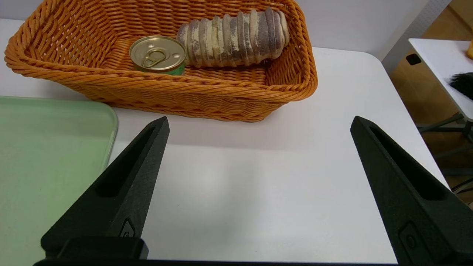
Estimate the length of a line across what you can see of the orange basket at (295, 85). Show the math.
Physical size ≈ 29.5 cm
Opposite edges: (4, 61), (314, 61)
Size in the image = 314 - 4 = 310 px
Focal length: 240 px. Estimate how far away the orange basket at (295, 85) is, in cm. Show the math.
Depth = focal length * physical size / size in the image = 240 * 29.5 / 310 = 22.8 cm
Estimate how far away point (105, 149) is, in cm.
26.9
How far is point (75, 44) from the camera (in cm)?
28.8
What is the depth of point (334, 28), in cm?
40.7
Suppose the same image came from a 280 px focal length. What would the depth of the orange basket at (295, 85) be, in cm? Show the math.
Depth = focal length * physical size / size in the image = 280 * 29.5 / 310 = 26.6 cm
